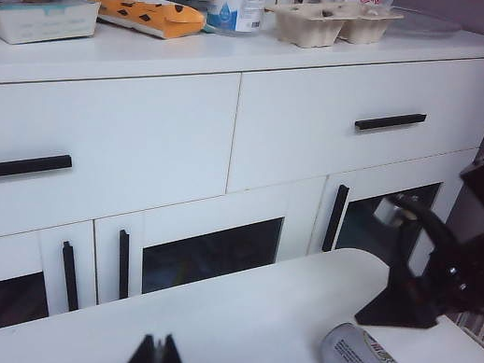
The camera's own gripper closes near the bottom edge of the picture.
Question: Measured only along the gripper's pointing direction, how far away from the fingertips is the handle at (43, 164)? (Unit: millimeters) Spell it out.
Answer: Three hundred seventy millimetres

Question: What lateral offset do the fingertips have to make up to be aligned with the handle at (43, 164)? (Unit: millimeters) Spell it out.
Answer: Left by one hundred seventy-four millimetres

